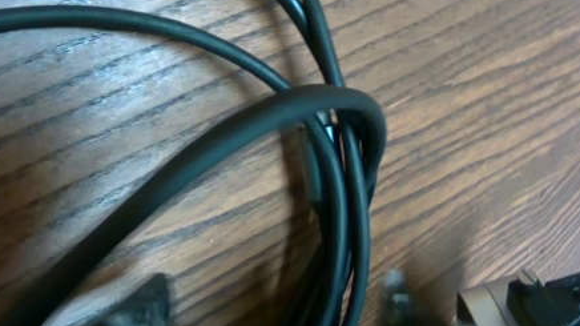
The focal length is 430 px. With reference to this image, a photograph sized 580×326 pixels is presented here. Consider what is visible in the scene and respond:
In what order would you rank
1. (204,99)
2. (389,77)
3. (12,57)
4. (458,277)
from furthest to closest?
(458,277), (389,77), (204,99), (12,57)

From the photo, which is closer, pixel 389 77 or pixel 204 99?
pixel 204 99

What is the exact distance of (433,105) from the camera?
0.163 meters

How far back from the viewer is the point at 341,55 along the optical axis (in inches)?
5.36

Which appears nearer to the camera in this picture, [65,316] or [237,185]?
[65,316]

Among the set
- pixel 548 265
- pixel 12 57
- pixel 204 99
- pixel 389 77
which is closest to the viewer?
pixel 12 57

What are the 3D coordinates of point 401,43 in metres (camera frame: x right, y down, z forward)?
(0.039, -0.042, 0.150)

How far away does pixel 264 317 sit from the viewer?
0.428ft

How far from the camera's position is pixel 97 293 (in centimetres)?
10.3

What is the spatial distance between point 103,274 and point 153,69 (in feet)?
0.166

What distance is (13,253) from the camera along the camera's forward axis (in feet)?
0.302

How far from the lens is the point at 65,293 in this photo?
97 millimetres

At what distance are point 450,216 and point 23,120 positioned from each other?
5.97 inches

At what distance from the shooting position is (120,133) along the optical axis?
10.2cm

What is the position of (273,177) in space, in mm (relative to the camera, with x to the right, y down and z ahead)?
(-5, 4, 127)

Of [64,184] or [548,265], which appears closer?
[64,184]

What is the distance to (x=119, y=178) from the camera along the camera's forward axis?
103mm

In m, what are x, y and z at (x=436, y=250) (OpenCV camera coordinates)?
(0.058, 0.035, 0.173)

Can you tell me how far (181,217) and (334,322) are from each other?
5.6cm

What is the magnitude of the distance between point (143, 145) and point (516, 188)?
0.172 meters

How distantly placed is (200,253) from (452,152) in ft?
0.357

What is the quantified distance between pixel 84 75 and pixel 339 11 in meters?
0.078

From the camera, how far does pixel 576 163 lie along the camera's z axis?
23.3 cm
